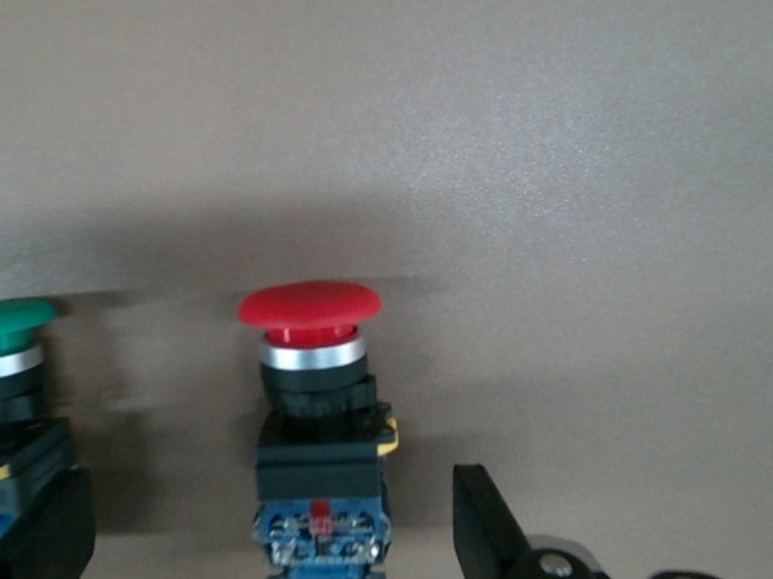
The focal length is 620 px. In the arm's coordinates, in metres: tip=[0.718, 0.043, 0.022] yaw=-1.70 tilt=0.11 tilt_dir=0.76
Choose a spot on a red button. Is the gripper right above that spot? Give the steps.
Red button: at (307, 314)
Going straight down, the gripper lands at: (275, 471)
Gap right in the image ≈ 0.010 m
Gap up in the image ≈ 0.043 m
Image right, in the arm's axes = (cos(yaw), sin(yaw)) = (cos(-1.70), sin(-1.70)) = (-0.129, -0.992)
Image up, in the arm's axes = (-sin(yaw), cos(yaw)) = (0.992, -0.129)
Move = gap right · image right + gap up · image up = 0.010 · (-0.129, -0.992) + 0.043 · (0.992, -0.129) = (0.041, -0.015) m
Goal = tip + move = (0.718, 0.043) + (0.041, -0.015) = (0.759, 0.028) m
Length of the move = √(0.041² + (-0.015)²) = 0.044 m
Lined up (within 0.02 m)? 0.044 ≥ 0.02, so no
